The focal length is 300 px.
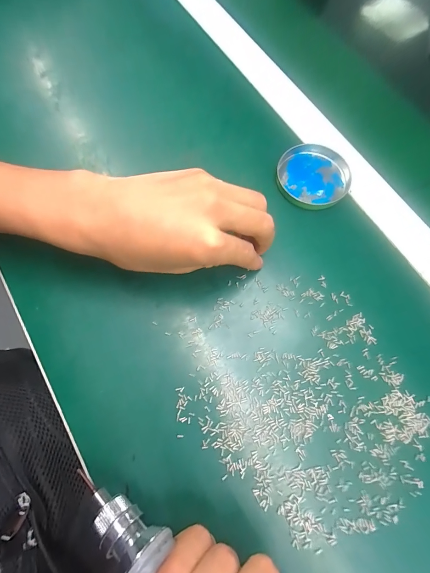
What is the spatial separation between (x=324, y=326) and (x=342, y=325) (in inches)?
0.58

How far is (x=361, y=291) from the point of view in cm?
24.8

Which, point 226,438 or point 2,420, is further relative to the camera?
point 2,420

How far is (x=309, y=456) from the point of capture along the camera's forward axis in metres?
0.208

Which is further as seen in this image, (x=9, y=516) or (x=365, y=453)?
(x=9, y=516)

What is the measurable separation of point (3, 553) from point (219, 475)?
19.5 cm

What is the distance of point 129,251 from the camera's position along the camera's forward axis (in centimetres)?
18.7

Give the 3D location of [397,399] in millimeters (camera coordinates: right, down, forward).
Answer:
(134, 84, 222)

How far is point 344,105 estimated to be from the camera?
145.2cm

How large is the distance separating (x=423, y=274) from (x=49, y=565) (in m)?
0.381

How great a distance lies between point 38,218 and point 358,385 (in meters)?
0.248

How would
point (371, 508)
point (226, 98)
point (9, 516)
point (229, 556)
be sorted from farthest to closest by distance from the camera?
point (226, 98), point (9, 516), point (371, 508), point (229, 556)

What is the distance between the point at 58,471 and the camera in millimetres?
271

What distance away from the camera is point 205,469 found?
0.672ft

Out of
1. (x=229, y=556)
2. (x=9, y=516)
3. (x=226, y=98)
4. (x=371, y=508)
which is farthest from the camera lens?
(x=226, y=98)

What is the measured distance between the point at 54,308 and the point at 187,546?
0.595 ft

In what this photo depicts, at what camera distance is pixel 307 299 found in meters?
0.245

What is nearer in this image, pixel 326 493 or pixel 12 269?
pixel 326 493

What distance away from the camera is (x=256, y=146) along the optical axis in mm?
290

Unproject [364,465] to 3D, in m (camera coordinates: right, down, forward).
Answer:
(0.103, 0.124, 0.208)

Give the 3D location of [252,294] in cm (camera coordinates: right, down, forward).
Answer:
(3.1, 0.6, 24.5)

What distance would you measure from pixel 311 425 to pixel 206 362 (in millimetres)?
87

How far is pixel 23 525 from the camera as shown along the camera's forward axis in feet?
0.802
